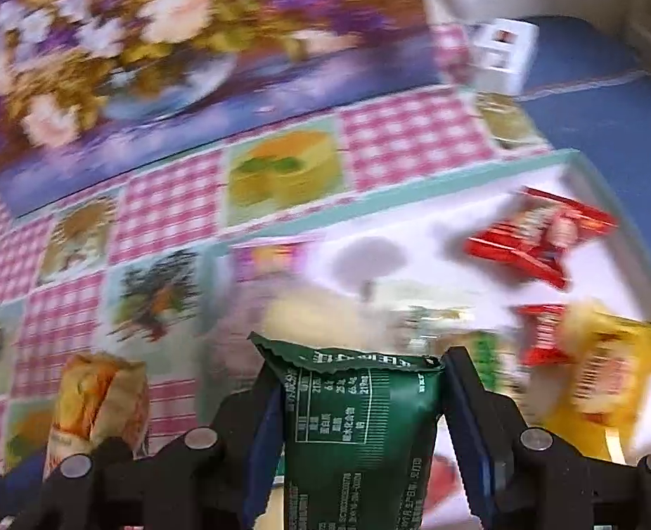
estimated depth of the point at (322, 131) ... 16.1 in
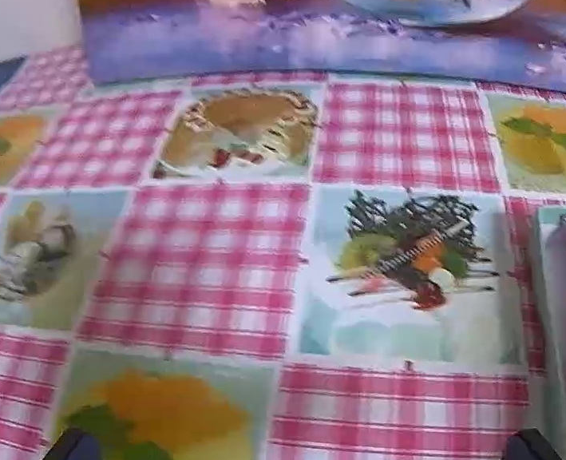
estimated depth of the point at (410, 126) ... 13.6 in
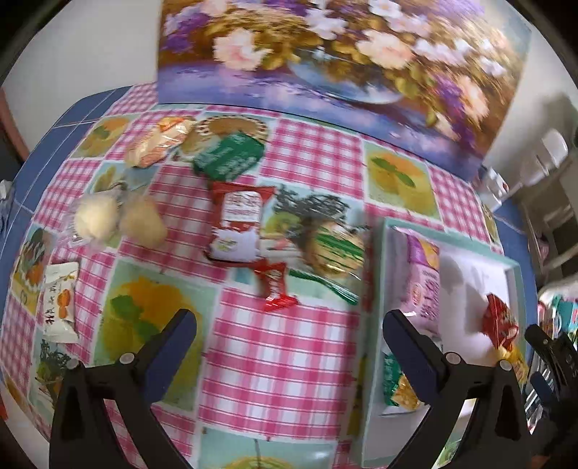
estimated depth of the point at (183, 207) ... 8.2 in
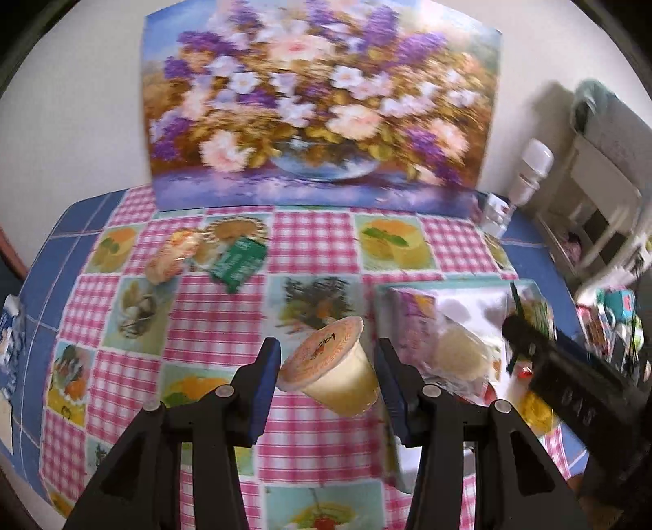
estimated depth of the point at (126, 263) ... 12.5 in
